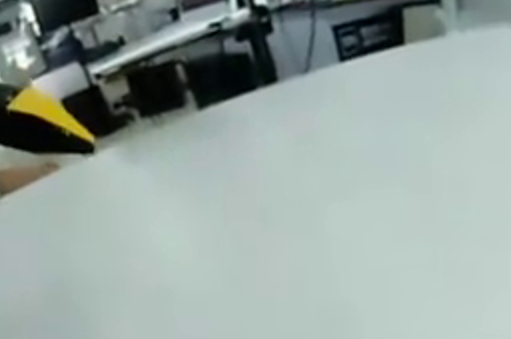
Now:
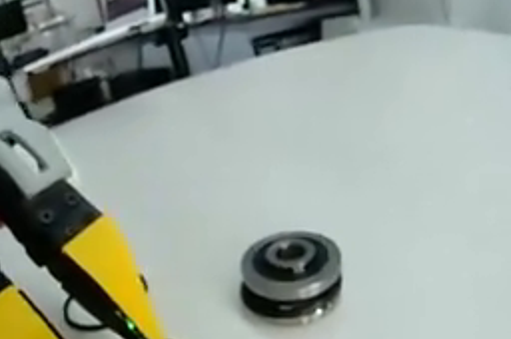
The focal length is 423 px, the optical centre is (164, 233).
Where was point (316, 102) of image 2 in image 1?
[434, 142]
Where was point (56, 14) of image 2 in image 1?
out of view
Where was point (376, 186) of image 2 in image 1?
out of view
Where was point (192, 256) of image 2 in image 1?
out of view
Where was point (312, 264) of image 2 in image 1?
out of view
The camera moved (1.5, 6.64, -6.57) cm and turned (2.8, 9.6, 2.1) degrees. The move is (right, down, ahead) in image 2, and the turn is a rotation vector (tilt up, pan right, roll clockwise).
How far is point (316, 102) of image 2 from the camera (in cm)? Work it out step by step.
Same point in image 1: (434, 142)
Lens distortion: too large to triangulate
Depth by eye ~ 40.0 cm
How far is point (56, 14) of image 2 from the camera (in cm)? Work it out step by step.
Same point in image 1: out of view, so can't triangulate
Depth by eye ~ 413.1 cm
